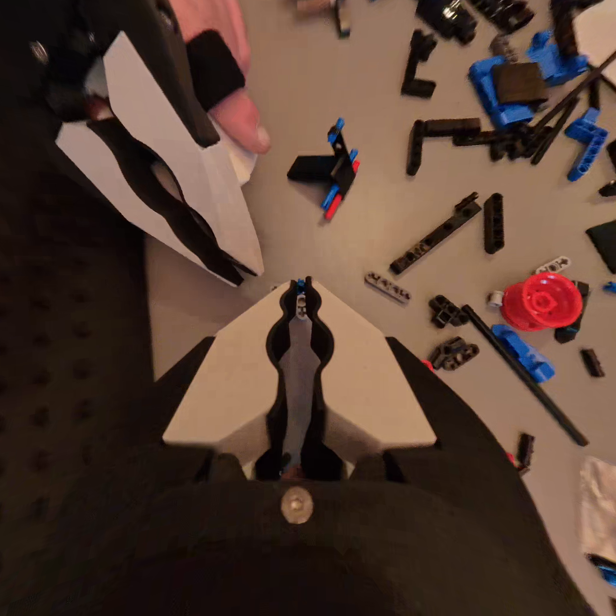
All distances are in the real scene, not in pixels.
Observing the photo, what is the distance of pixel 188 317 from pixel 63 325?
0.214 feet

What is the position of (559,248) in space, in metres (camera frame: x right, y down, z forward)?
(0.160, -0.038, 0.184)

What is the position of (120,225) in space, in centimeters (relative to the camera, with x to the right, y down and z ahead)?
(-11.9, -5.2, 17.5)

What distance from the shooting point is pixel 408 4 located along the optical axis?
0.233 m

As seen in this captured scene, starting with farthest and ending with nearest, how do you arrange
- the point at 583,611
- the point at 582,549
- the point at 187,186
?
the point at 582,549
the point at 187,186
the point at 583,611

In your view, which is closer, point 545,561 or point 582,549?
point 545,561

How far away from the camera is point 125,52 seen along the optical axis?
0.096 m

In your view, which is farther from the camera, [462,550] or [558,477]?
[558,477]

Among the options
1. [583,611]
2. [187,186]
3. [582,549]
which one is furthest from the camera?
[582,549]

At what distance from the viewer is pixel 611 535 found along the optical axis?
0.487 feet

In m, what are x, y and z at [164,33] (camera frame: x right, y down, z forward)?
(-0.047, -0.090, 0.092)

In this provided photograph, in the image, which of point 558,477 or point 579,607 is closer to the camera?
point 579,607

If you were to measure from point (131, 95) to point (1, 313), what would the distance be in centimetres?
14.7

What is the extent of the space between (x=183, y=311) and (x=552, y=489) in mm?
232

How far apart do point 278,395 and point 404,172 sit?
187 mm

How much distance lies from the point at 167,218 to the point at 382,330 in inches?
5.24

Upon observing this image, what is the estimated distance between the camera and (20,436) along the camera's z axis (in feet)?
0.464

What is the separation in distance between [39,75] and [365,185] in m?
0.168

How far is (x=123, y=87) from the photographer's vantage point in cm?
10.3

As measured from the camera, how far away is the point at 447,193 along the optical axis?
0.638 feet

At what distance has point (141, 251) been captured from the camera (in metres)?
0.181

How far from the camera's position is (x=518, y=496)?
5.5cm

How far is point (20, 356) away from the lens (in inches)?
5.94
